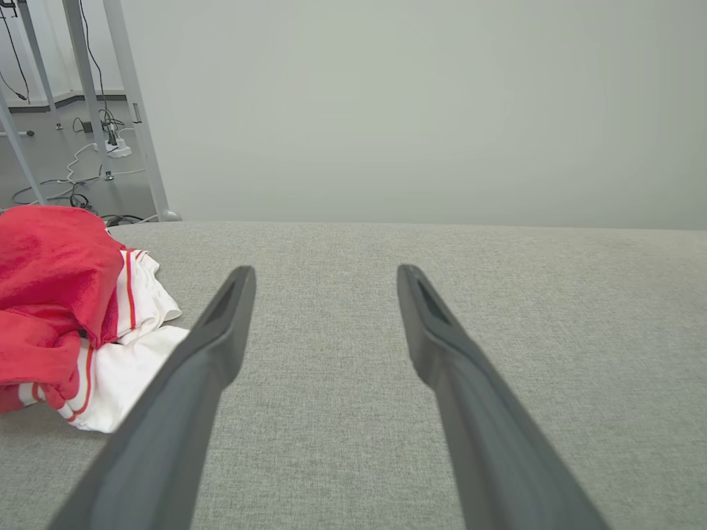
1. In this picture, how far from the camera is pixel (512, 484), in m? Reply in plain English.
Pixel (512, 484) sits about 0.057 m away.
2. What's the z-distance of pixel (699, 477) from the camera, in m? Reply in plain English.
It's about 0.228 m away.
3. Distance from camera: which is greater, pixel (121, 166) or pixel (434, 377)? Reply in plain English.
Probably pixel (121, 166).
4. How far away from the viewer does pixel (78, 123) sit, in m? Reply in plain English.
It's about 2.039 m away.
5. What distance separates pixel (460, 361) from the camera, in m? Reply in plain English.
Close to 0.076 m.
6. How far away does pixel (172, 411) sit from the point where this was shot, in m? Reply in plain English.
0.062 m or so.
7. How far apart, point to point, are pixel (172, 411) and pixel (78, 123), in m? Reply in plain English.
About 2.775 m, straight-line.
